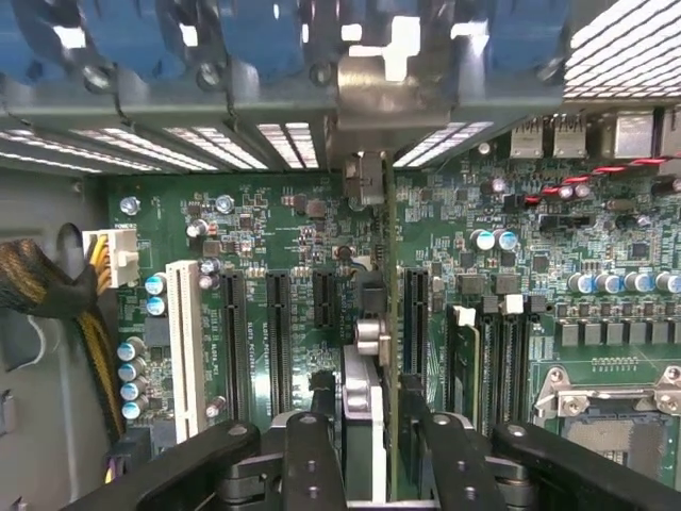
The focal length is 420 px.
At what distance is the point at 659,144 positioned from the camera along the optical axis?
158 mm

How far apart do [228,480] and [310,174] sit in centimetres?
12.8

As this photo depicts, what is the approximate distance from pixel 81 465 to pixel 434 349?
16.0 cm

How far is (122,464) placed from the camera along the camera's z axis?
6.78 inches

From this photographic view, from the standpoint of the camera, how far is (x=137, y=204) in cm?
18.4

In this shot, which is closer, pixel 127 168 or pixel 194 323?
pixel 127 168

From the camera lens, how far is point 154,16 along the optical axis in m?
0.062

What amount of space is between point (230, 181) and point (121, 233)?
0.163ft

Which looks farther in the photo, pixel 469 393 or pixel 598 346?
pixel 598 346

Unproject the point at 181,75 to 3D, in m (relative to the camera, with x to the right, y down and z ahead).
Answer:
(-0.028, -0.033, 0.074)

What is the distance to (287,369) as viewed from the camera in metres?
0.193

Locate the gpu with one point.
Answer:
[367,427]

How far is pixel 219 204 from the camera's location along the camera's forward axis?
0.606 ft

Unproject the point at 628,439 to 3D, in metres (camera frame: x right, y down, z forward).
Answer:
(0.138, 0.085, 0.198)

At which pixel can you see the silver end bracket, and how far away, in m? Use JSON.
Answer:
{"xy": [396, 89], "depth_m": 0.078}

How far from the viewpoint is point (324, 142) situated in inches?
4.52

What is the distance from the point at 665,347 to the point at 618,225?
6.4cm

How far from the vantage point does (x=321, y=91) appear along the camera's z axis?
0.078 m

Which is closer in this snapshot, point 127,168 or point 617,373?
point 127,168
